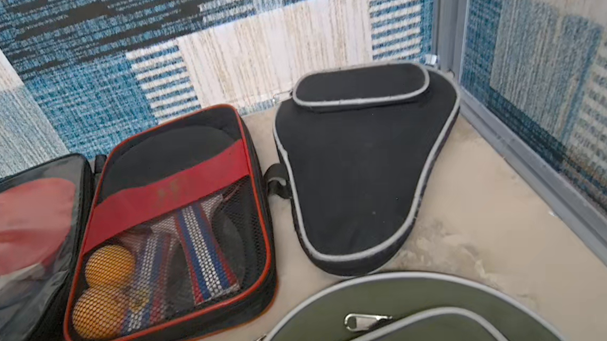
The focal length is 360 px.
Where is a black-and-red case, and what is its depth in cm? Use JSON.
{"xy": [175, 274], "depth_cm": 28.8}
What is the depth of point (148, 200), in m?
0.362
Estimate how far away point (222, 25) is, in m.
0.471
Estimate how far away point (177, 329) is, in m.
0.265
